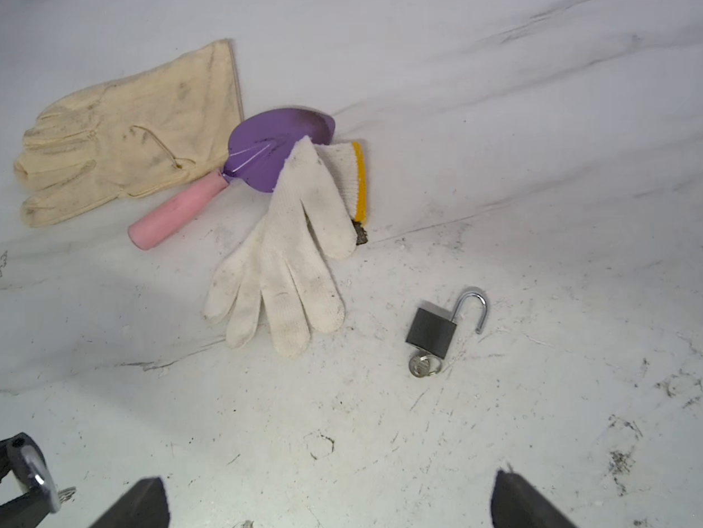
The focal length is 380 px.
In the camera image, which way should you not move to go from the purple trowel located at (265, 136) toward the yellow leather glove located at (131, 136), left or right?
right
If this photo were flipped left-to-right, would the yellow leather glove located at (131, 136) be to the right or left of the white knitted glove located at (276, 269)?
right
